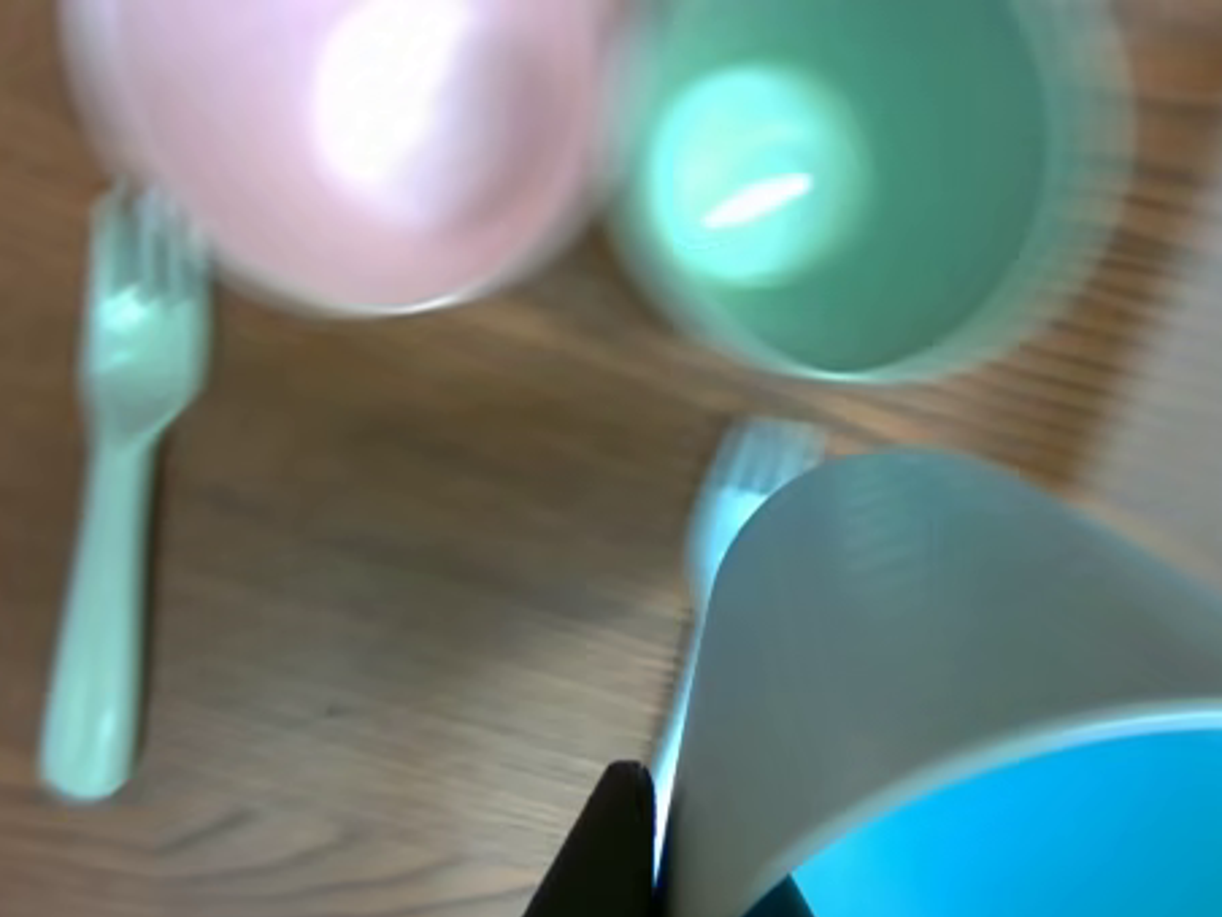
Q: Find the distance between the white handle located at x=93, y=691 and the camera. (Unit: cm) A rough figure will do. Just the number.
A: 22
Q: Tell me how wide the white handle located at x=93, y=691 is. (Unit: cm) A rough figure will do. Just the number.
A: 2
